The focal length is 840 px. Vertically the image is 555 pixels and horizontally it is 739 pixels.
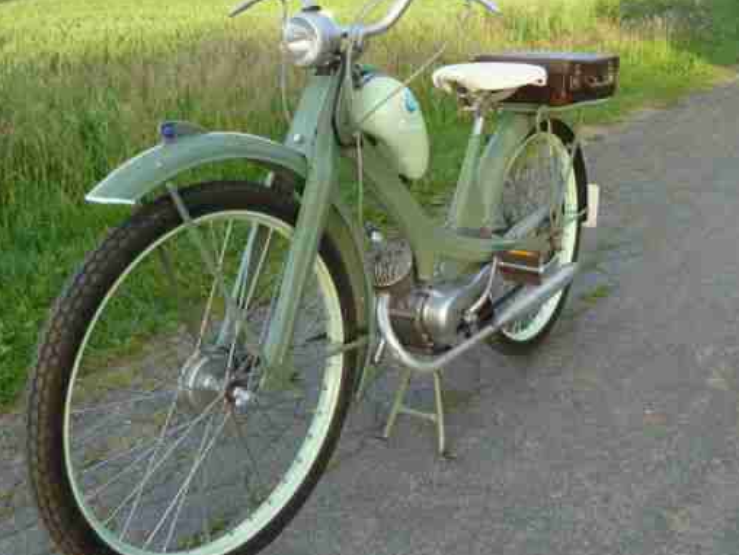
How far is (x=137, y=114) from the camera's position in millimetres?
5702

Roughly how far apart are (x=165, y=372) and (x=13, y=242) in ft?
5.66

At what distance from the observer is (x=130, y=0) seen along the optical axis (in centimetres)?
2852

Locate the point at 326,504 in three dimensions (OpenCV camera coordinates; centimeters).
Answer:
(-12, 65, 243)

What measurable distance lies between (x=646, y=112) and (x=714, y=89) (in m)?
2.07

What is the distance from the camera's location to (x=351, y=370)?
7.70 feet

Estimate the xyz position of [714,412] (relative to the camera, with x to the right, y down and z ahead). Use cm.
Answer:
(120, 47, 289)

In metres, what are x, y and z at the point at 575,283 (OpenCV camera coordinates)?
(1.02, 0.03, 4.12)

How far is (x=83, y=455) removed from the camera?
2.64 metres

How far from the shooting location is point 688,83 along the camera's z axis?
34.5 ft

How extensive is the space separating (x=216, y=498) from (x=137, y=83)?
187 inches

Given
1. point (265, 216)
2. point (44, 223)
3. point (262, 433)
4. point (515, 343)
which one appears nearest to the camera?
point (265, 216)

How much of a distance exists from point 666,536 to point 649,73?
9.80 meters

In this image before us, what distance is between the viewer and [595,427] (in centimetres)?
282

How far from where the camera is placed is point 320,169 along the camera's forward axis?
2.09m

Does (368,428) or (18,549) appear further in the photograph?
(368,428)

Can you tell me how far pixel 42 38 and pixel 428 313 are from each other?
29.0 ft

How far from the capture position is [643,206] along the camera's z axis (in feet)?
17.7

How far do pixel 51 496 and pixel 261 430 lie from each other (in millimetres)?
1107

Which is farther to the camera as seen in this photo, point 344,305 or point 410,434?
point 410,434

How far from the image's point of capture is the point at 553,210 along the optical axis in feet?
11.1

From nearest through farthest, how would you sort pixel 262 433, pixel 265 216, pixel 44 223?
pixel 265 216, pixel 262 433, pixel 44 223

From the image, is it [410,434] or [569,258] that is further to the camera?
[569,258]
